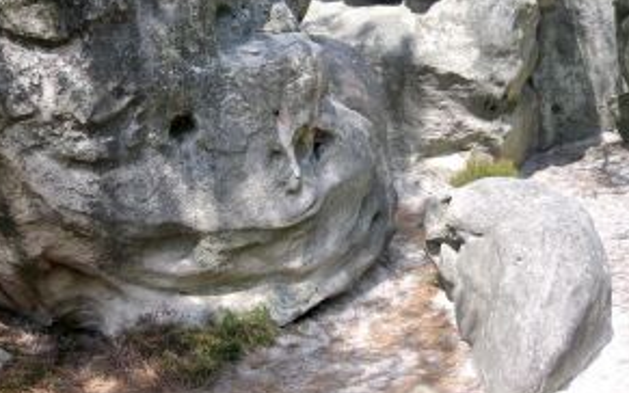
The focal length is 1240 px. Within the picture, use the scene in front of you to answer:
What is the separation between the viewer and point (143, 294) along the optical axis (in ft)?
33.8

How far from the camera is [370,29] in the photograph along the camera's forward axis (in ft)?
47.1

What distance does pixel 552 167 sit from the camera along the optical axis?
48.8ft

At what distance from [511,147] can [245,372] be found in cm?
573

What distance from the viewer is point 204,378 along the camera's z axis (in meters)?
9.71

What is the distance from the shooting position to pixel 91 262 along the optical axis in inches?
395

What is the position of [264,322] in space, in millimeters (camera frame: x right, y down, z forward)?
(-406, 1043, 10336)

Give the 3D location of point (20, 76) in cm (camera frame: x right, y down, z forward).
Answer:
(-219, -90, 939)

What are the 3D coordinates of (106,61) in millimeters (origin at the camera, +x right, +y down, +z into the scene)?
(-1581, -1035, 9558)

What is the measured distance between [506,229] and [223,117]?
248 cm

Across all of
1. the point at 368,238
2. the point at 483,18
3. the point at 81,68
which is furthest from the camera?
the point at 483,18

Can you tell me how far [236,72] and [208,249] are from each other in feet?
4.83

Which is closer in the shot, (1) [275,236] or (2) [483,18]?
(1) [275,236]

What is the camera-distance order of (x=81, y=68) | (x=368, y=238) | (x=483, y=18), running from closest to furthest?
(x=81, y=68), (x=368, y=238), (x=483, y=18)

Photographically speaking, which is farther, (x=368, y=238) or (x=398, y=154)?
(x=398, y=154)

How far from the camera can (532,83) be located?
1547 cm

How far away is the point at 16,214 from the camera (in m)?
9.90

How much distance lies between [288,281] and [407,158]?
381cm

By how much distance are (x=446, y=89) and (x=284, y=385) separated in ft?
17.3

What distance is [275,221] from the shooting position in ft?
33.8

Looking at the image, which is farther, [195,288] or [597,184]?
[597,184]

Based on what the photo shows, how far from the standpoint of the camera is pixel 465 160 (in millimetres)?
14040

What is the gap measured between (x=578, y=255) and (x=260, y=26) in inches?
143
